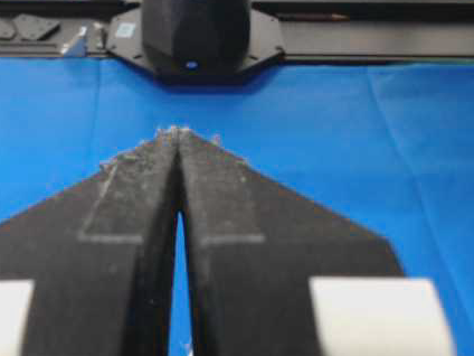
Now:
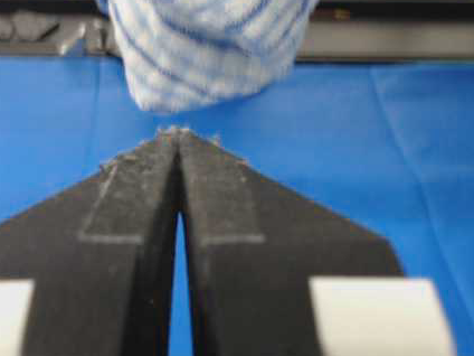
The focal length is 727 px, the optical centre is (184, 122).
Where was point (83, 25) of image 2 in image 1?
[84, 25]
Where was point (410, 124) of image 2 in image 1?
[406, 122]
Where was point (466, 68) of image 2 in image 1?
[461, 68]
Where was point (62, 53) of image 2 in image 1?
[63, 52]
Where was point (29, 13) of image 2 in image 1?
[31, 16]
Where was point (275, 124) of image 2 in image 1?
[273, 122]
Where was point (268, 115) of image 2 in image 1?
[266, 114]
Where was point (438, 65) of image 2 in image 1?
[434, 65]
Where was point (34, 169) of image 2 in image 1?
[35, 165]
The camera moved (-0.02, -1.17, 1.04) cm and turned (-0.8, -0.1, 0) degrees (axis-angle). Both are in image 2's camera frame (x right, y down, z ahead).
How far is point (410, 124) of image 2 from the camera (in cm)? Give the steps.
Match in image 1: (406, 122)
Lens distortion: small
With the camera's turn undone = (406, 122) rotated by (0.8, 0.1, 0) degrees = (407, 112)
Disparity in y = 112 - 124 = -12 px
Pixels from centre = 112 - 122 = -10 px
Depth = (focal length * move down - pixels from centre * move ahead) / disparity = (727 * (-1.17) - (-10) * 1.04) / (-12) = (-850.59 - (-10.4)) / (-12) = -840.19 / (-12) = 70.0 cm
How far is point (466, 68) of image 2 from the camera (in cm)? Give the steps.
Match in image 1: (461, 68)
Lens distortion: small
With the camera's turn undone = (461, 68) rotated by (0.8, 0.1, 0) degrees = (463, 58)
Disparity in y = 58 - 68 = -10 px
Pixels from centre = 58 - 122 = -64 px
Depth = (focal length * move down - pixels from centre * move ahead) / disparity = (727 * (-1.17) - (-64) * 1.04) / (-10) = (-850.59 - (-66.56)) / (-10) = -784.03 / (-10) = 78.4 cm
